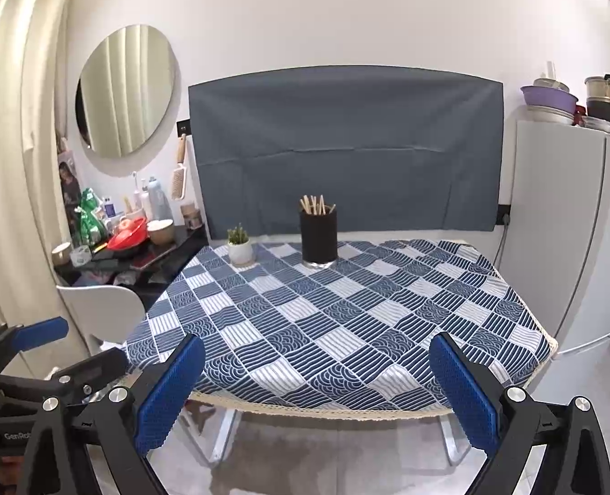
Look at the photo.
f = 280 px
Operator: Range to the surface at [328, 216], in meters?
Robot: about 0.760 m
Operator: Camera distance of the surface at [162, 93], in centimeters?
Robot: about 82.6 cm
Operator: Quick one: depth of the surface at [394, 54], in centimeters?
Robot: about 74.9 cm
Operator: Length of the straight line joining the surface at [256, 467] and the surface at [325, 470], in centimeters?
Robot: about 27.3 cm
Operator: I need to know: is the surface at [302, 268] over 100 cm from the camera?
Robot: no
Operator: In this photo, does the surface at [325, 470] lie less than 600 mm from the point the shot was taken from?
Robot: no
